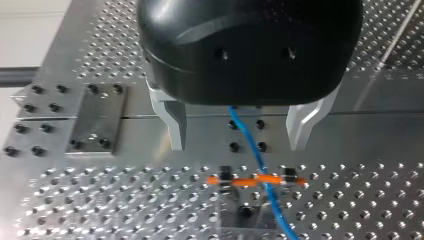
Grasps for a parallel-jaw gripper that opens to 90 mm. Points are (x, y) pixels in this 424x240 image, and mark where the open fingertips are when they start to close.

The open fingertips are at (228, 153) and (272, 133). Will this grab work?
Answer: Yes

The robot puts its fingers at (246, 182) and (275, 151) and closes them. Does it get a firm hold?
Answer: No

